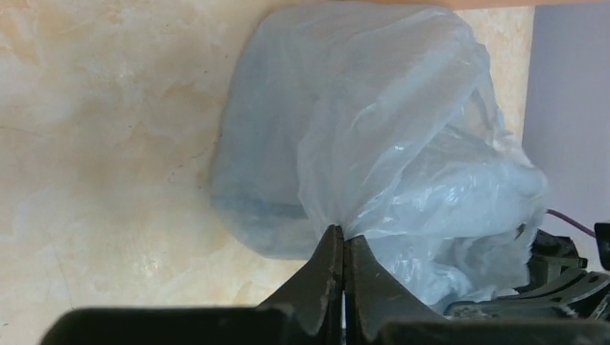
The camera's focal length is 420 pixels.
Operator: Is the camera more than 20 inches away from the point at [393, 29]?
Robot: Nope
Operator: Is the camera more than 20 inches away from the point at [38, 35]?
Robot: Nope
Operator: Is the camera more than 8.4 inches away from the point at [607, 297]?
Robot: Yep
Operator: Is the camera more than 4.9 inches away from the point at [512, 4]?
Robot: Yep
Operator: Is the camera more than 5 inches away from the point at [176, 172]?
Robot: Yep
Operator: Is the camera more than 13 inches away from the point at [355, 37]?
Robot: Nope
